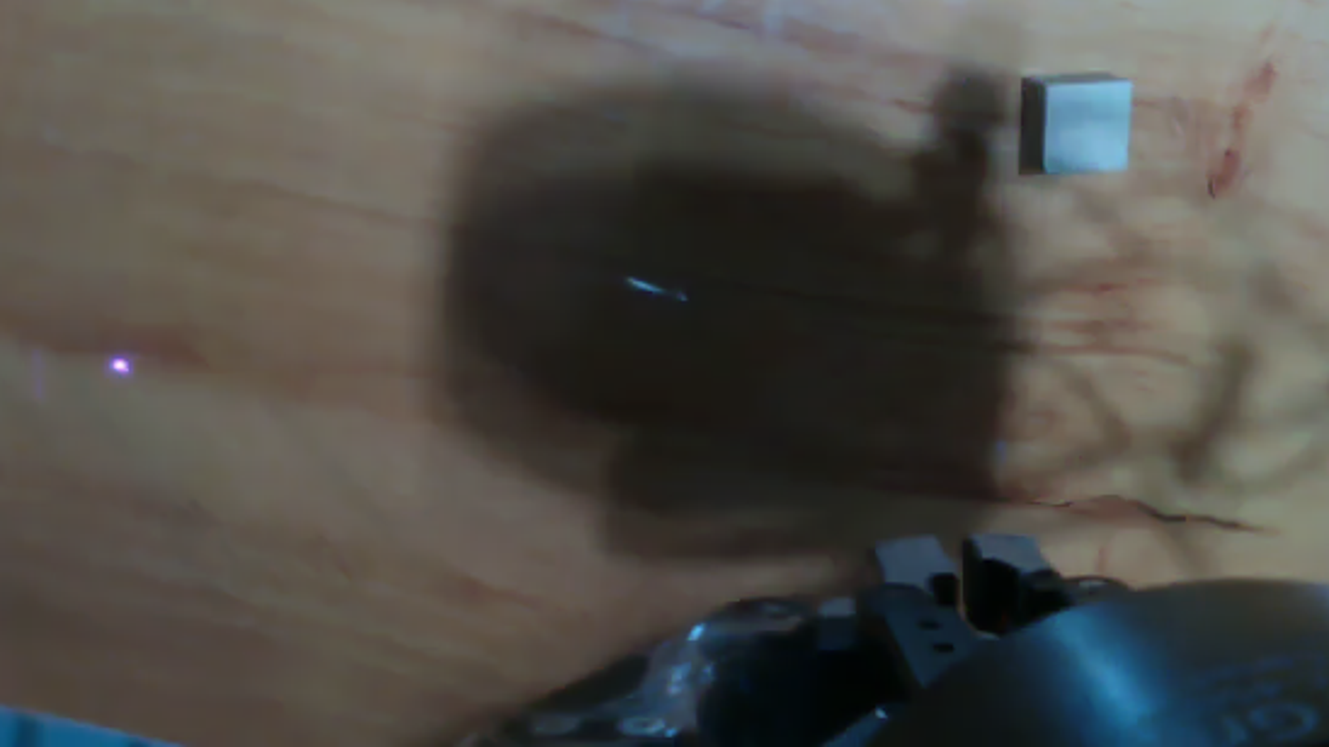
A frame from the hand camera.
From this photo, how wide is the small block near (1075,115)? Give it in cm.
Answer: 3.6 cm
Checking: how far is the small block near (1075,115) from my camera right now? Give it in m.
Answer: 0.376 m
